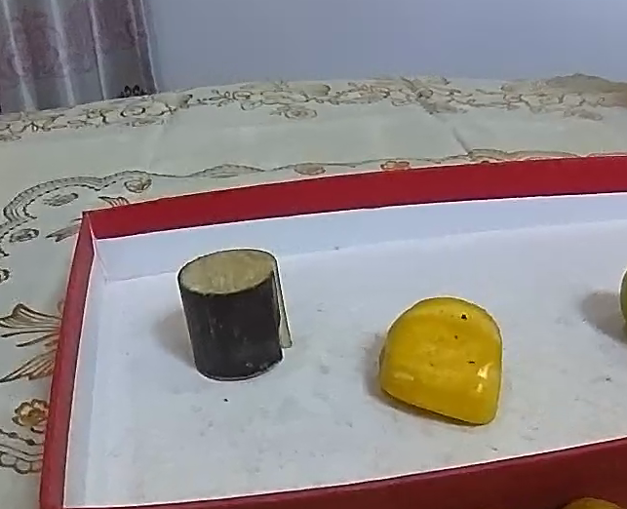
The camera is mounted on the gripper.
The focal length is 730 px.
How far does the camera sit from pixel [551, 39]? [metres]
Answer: 1.193 m
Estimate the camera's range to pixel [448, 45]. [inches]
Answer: 48.6 in
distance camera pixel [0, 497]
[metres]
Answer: 0.196 m
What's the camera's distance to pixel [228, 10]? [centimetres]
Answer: 129.6 cm
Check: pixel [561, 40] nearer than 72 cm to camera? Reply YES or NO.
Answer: NO
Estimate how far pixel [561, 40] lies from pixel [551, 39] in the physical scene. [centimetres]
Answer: 1.7 cm
